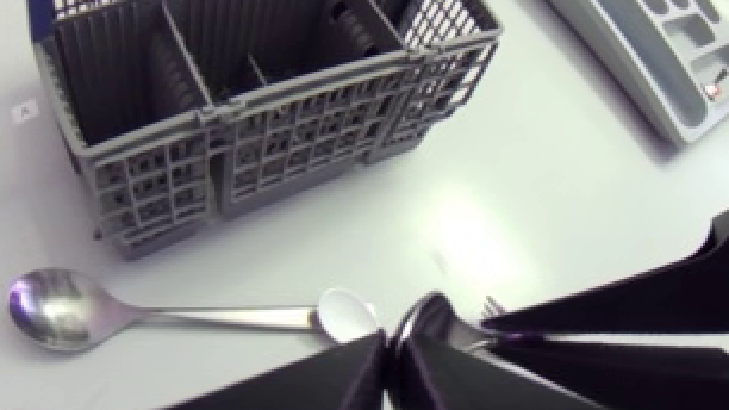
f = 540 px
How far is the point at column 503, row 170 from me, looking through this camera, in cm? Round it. Roughly 38 cm.
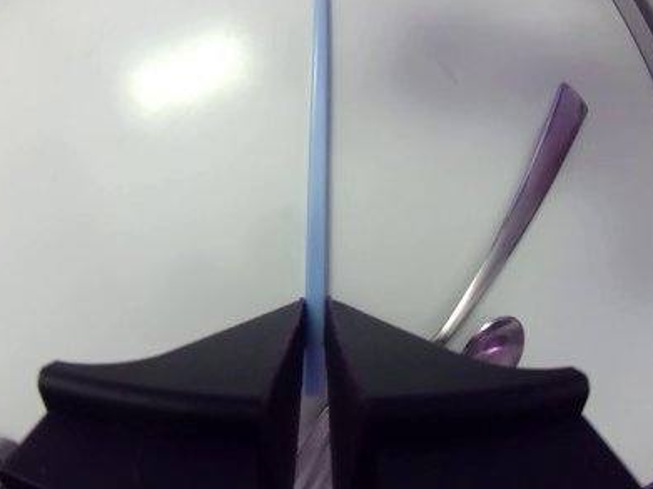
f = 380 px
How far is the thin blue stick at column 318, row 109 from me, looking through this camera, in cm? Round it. Roughly 12 cm.
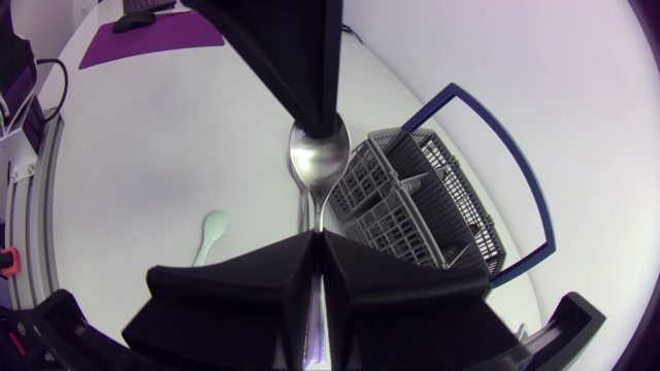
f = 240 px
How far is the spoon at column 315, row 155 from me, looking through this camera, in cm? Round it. Roughly 11 cm.
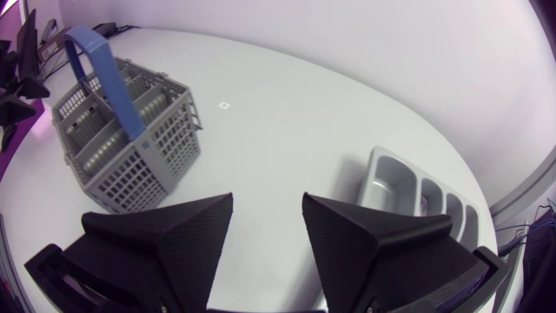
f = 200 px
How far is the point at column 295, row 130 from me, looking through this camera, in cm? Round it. Roughly 33 cm.
